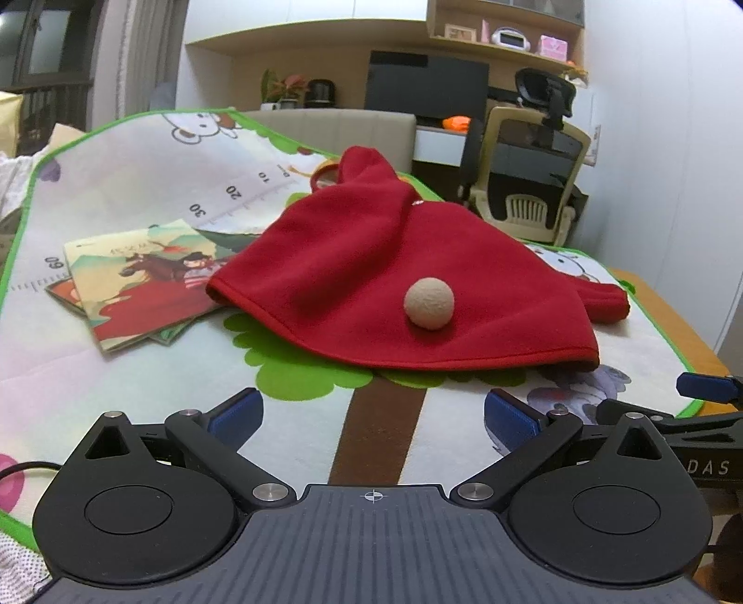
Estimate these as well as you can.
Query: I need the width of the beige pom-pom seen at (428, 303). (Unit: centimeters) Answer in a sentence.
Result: The beige pom-pom seen at (428, 303) measures 4.2 centimeters across.
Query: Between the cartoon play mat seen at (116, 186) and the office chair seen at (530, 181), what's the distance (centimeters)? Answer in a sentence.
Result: Taking depth into account, the cartoon play mat seen at (116, 186) and the office chair seen at (530, 181) are 134.7 centimeters apart.
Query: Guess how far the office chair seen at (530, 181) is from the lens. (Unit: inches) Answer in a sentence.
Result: The distance between the lens and the office chair seen at (530, 181) is 48.2 inches.
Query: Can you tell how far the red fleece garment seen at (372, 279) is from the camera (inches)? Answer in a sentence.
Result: The depth of the red fleece garment seen at (372, 279) is 13.3 inches.
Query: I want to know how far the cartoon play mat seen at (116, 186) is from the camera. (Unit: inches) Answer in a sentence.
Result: The cartoon play mat seen at (116, 186) is at a depth of 17.3 inches.
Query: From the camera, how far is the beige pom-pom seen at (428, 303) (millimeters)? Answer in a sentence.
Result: The depth of the beige pom-pom seen at (428, 303) is 269 millimeters.
